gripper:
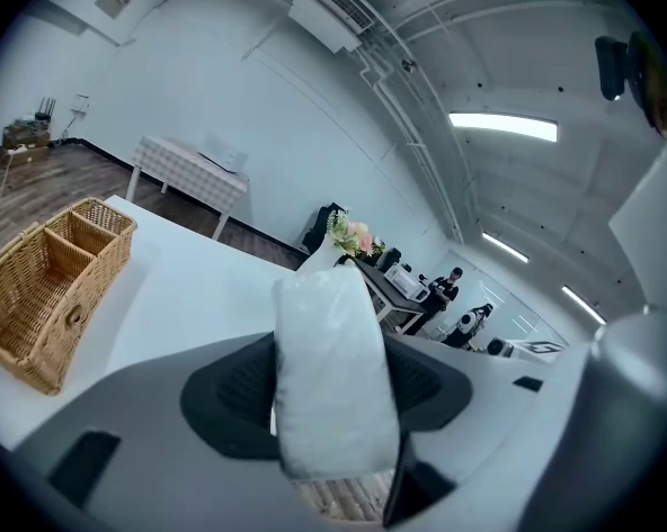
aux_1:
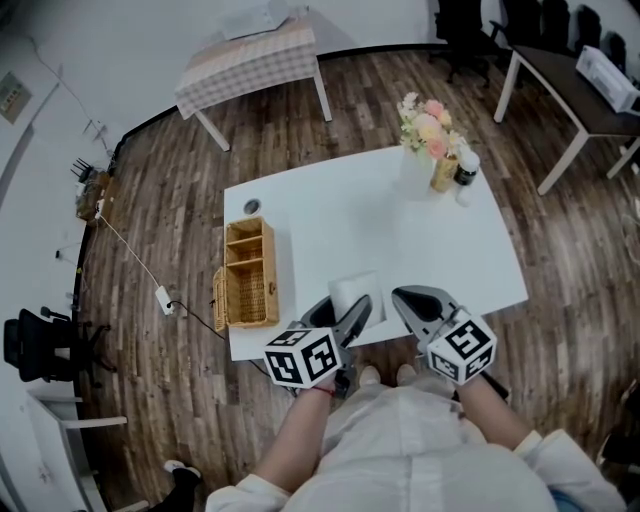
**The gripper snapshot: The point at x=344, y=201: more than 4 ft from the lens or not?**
Yes.

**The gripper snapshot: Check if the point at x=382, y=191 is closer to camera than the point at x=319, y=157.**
No.

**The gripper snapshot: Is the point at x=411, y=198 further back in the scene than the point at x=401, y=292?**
Yes.

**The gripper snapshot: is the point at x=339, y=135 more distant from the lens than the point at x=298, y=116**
Yes.

